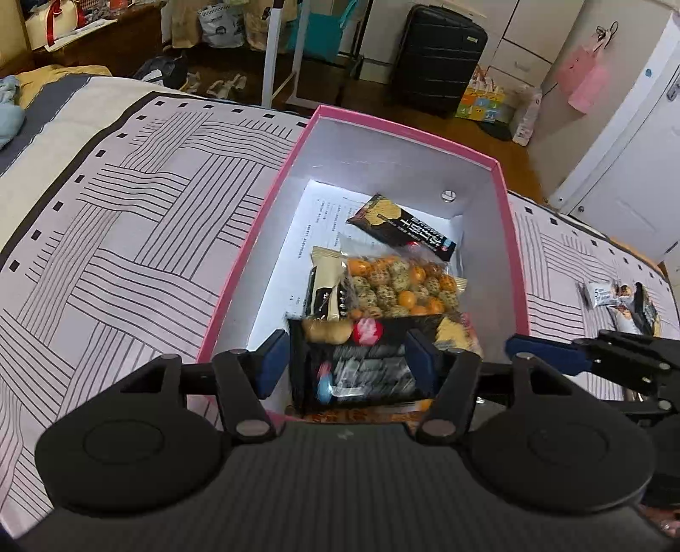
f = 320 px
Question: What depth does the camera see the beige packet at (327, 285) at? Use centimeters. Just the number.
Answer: 27.9

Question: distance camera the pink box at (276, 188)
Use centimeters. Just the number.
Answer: 24.0

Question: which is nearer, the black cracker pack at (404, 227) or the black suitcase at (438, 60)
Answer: black cracker pack

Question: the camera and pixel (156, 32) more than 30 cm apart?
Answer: yes

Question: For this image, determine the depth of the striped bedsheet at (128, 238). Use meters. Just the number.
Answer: 0.290

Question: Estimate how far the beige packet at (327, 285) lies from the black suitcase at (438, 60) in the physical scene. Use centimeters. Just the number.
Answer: 135.8

